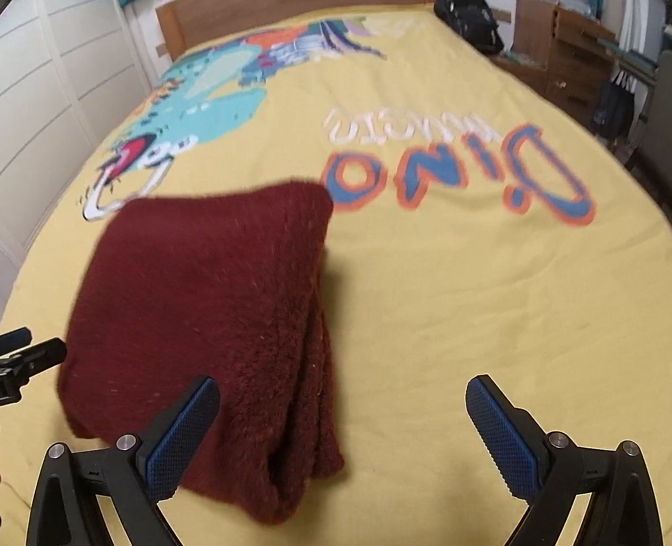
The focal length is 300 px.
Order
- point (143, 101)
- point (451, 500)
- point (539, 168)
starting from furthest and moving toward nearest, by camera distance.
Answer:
1. point (143, 101)
2. point (539, 168)
3. point (451, 500)

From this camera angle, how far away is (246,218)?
0.643 feet

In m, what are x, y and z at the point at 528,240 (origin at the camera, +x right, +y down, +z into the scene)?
(0.185, -0.034, 0.241)

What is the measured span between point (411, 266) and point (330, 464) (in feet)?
0.55

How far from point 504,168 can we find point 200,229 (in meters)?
0.34

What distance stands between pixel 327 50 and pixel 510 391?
1064mm

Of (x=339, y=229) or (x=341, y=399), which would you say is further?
(x=339, y=229)

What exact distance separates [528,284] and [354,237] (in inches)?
6.46

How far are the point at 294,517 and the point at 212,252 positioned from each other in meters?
0.19

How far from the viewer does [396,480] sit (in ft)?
0.49

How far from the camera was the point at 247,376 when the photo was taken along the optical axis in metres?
0.14

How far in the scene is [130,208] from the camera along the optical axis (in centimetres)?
24.2

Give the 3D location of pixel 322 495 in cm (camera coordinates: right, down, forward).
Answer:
(-1.0, 14.2, 15.0)

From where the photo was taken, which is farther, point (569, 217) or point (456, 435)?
point (569, 217)

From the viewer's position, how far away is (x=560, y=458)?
1.88 inches

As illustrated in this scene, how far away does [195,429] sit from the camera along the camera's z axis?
0.08 meters

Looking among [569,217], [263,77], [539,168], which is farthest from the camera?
[263,77]

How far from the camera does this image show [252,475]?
0.11 meters

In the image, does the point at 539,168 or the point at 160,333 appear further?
the point at 539,168

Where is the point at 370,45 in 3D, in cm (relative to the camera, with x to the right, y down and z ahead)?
(10.9, -78.4, 78.6)

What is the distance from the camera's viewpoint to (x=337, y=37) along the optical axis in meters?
0.87

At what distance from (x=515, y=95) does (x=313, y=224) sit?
63.7 cm

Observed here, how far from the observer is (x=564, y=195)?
0.901 feet
